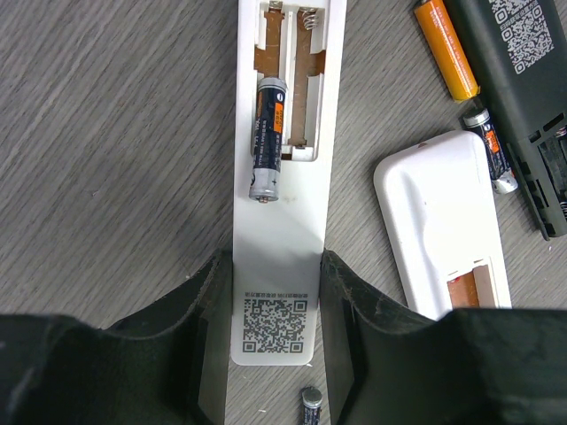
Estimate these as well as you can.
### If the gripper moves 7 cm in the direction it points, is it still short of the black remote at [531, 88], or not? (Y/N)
N

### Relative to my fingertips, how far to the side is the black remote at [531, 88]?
10.7 cm to the right

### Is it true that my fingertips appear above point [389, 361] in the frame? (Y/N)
Y

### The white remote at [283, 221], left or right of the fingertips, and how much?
0.3 cm to the right

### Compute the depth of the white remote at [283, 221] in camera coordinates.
roughly 12.8 cm

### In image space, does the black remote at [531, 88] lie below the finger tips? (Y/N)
N

